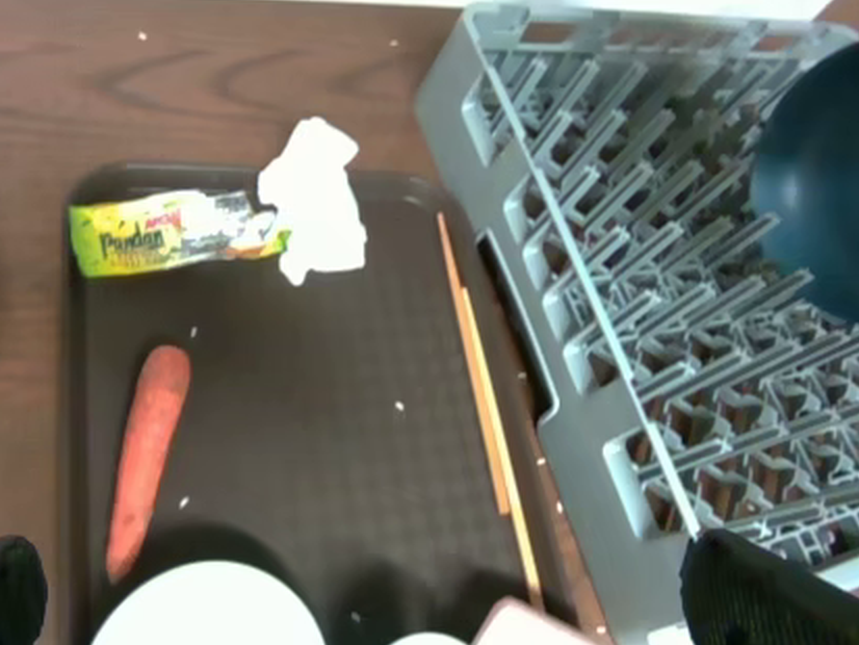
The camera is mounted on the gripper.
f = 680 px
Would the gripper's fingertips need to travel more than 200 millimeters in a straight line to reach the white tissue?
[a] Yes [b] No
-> [a] Yes
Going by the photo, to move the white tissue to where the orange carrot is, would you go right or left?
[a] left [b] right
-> [a] left
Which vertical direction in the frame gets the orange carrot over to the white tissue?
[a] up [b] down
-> [a] up
